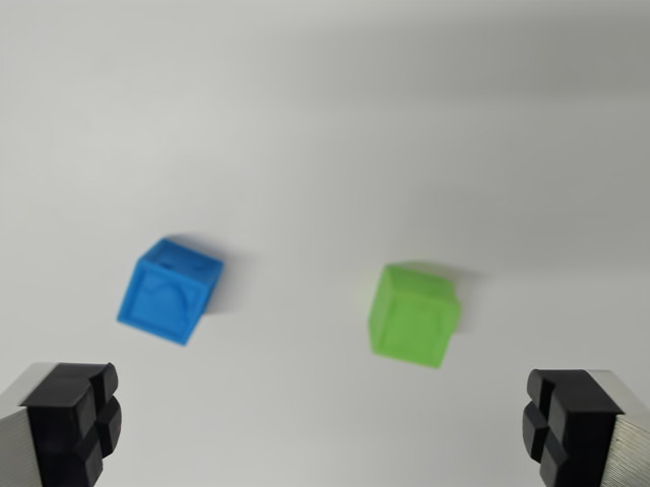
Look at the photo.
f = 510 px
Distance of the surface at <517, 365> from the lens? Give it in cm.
45.4 centimeters.
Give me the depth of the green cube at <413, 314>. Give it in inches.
15.1 inches.
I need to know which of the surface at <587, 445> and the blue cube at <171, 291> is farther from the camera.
The blue cube at <171, 291>.
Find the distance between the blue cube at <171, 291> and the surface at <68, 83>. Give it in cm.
17.2 centimeters.
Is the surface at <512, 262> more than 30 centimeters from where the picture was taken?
Yep.
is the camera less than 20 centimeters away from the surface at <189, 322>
Nope.
